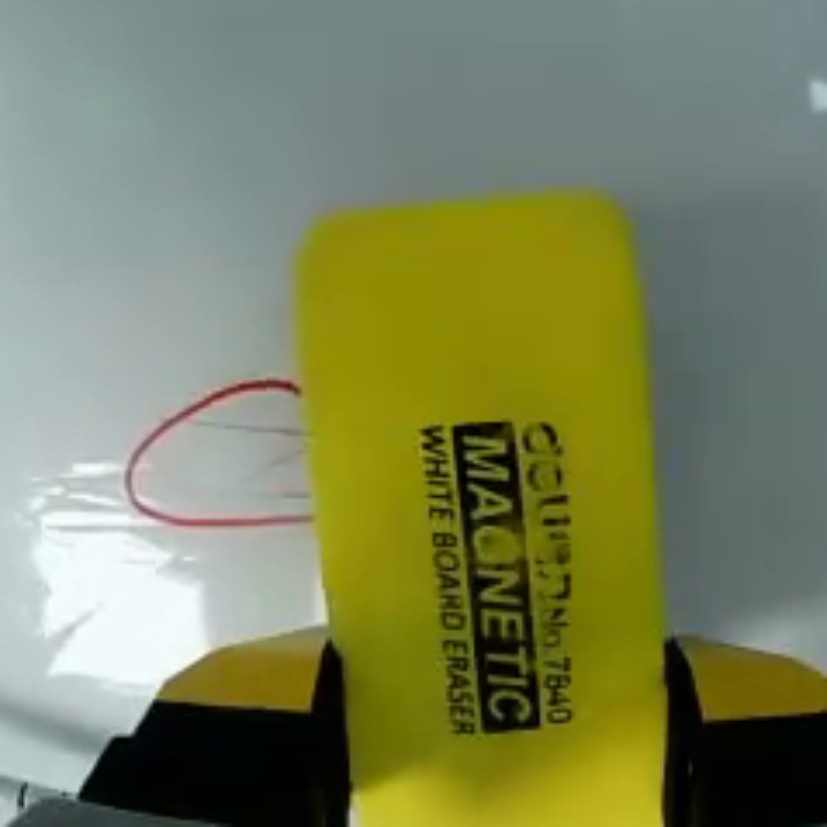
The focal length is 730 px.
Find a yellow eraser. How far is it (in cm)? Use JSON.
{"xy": [468, 330], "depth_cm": 9.8}
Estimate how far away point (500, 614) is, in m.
0.09
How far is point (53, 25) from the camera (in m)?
0.13
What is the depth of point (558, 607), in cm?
9.4
